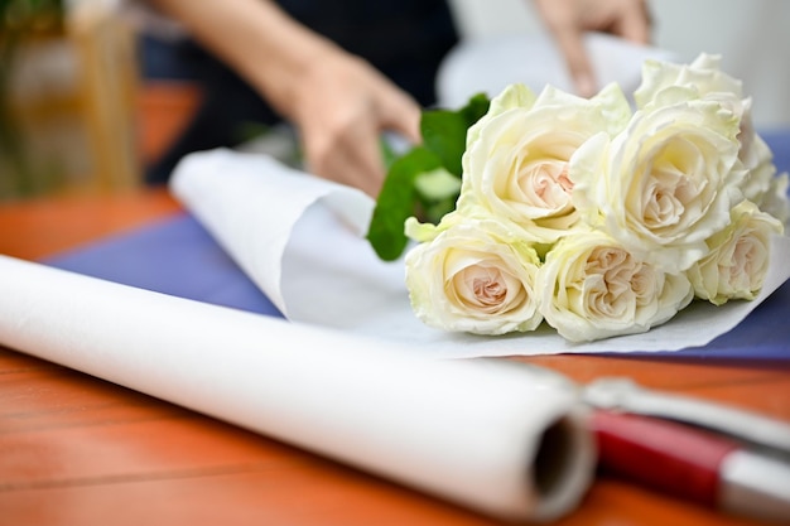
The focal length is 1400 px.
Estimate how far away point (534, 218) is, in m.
0.630
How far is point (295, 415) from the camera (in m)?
0.565
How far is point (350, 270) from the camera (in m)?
0.808
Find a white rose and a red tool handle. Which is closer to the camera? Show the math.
White rose: at (661, 181), depth ≈ 60.7 cm
Red tool handle: at (661, 454), depth ≈ 53.9 cm
Comparison: 53.9 < 60.7
Closer to the camera: red tool handle
